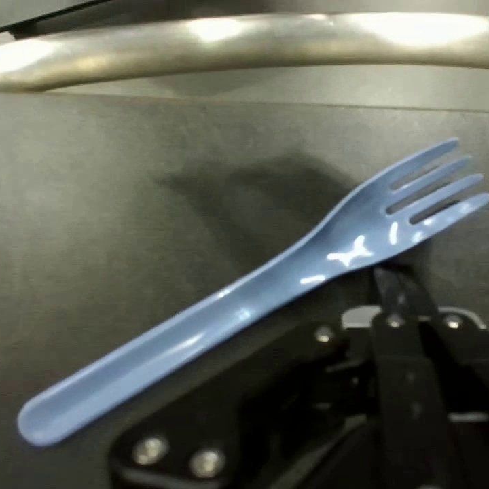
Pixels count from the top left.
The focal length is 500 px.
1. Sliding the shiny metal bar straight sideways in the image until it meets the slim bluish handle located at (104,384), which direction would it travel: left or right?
Left.
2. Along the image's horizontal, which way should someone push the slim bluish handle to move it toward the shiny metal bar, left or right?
Right.
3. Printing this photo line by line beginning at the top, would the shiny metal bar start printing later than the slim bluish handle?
No.
